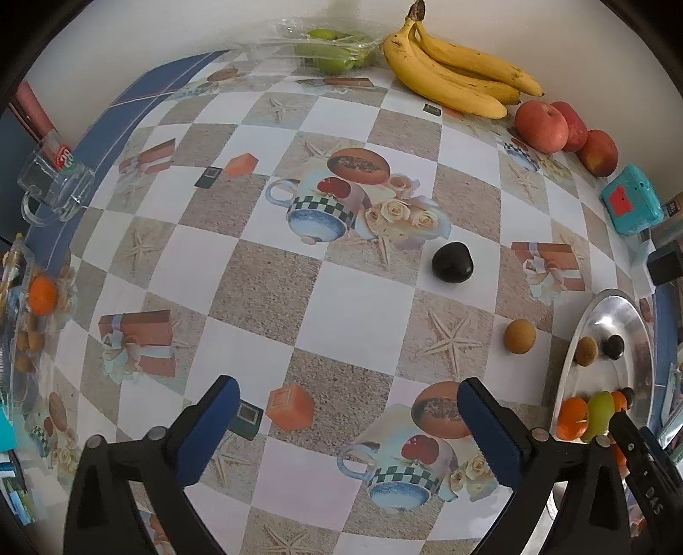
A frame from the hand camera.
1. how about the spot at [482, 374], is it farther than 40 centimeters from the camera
No
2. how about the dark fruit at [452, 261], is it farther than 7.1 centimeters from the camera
Yes
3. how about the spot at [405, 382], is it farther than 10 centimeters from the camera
Yes
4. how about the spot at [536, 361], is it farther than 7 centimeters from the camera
Yes
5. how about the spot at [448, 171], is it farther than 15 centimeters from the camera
Yes
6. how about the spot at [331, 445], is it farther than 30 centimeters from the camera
No
